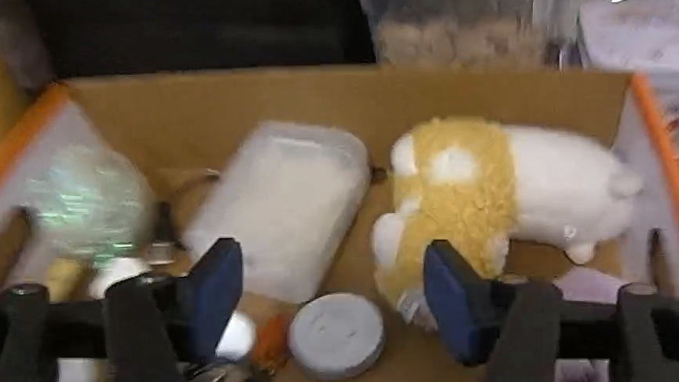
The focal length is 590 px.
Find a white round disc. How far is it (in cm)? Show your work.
Position in the image: (336, 335)
Endpoints: (289, 349), (385, 325)
Size in pixels = √((385 - 289)² + (349 - 325)²) = 99 px
Actual size ≈ 4.2 cm
Depth = focal length × actual size / size in pixels = 590 × 4.2 / 99 = 25.0 cm
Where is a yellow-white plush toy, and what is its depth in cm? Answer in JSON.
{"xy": [489, 184], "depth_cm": 23.8}
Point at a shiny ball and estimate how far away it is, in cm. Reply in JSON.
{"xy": [85, 200], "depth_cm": 26.9}
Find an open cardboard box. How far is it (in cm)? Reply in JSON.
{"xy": [332, 89], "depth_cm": 29.3}
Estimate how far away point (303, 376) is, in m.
0.23
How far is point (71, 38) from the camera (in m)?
0.41
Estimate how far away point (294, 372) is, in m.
0.23
